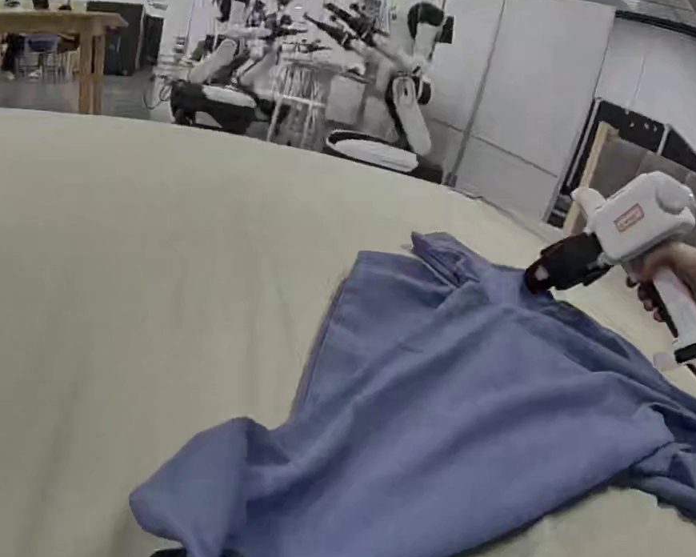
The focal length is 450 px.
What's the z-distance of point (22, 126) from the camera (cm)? 66.1 cm
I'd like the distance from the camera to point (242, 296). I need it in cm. 31.7 cm
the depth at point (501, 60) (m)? 3.226 m
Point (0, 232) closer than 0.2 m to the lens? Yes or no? no
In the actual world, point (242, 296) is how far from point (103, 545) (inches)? 8.3 in
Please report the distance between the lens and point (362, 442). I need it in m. 0.196 m
